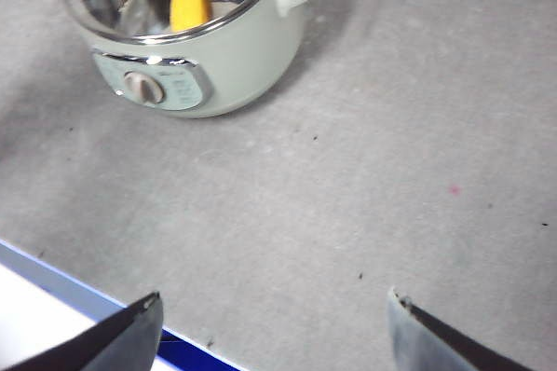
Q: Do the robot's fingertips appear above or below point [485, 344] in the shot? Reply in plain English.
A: In the shot, the robot's fingertips are above point [485, 344].
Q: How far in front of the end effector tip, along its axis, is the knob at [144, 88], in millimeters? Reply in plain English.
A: Moving straight along its axis, the tool tip reaches the level of the knob at [144, 88] after 315 millimeters.
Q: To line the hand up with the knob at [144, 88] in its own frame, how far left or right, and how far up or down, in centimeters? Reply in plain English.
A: Aligning the claw with the knob at [144, 88] in the gripper frame takes 13.2 centimeters left and 4.6 centimeters up.
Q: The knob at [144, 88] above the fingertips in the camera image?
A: Yes.
